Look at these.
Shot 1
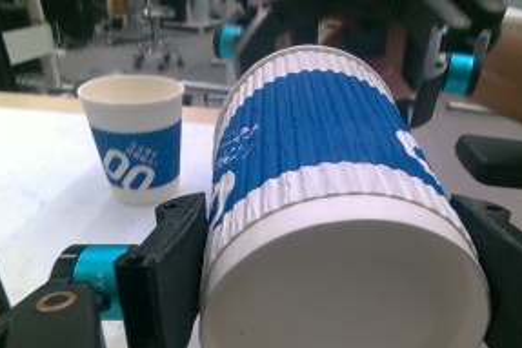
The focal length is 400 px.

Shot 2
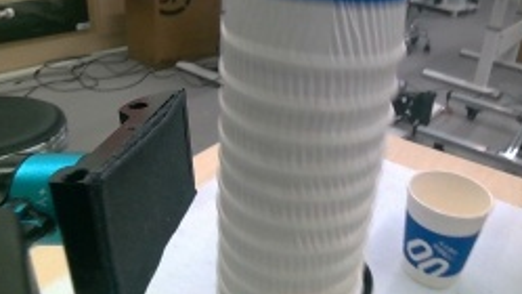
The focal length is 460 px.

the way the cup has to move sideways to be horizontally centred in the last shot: left.
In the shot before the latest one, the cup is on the left.
